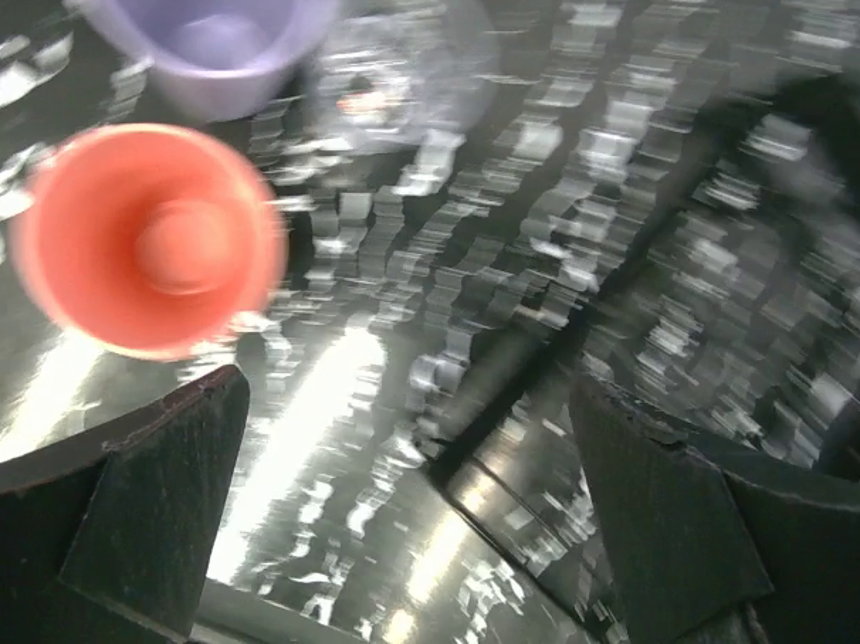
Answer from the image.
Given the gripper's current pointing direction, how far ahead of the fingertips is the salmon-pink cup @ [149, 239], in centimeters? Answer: 14 cm
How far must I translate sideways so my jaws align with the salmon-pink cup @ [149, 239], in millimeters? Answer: 146 mm to the left
